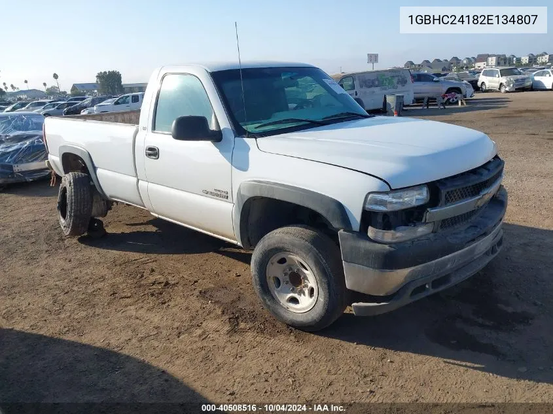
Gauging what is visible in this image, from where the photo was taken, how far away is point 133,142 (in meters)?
4.78

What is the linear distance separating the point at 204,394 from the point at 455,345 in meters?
1.77

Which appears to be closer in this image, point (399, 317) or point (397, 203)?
point (397, 203)

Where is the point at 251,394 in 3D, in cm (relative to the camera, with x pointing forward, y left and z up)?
(293, 16, -118)

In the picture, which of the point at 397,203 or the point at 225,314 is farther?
the point at 225,314

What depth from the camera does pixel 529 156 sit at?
9.31 meters

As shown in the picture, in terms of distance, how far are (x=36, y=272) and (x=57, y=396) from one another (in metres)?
2.43

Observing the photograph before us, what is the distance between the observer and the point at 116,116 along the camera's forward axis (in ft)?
24.8

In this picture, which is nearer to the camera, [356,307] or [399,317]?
[356,307]

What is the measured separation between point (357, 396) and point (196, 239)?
335 centimetres

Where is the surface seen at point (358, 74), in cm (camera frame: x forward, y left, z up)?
(1984, -350, 564)

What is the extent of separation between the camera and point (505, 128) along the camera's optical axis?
1402 cm

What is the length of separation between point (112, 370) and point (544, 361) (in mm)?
2893

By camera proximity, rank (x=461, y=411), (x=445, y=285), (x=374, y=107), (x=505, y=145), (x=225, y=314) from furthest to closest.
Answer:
(x=374, y=107) > (x=505, y=145) > (x=225, y=314) > (x=445, y=285) > (x=461, y=411)

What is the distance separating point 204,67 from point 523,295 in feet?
11.0

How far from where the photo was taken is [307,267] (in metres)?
3.35

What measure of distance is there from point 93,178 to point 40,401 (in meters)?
3.14

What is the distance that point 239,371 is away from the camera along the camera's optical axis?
3156 millimetres

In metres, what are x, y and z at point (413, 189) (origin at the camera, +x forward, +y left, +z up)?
(2.92, -0.85, 0.11)

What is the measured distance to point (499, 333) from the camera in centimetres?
339

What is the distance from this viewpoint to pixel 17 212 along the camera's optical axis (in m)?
7.69

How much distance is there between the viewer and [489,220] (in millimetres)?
3463

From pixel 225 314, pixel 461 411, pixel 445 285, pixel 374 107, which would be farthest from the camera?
pixel 374 107
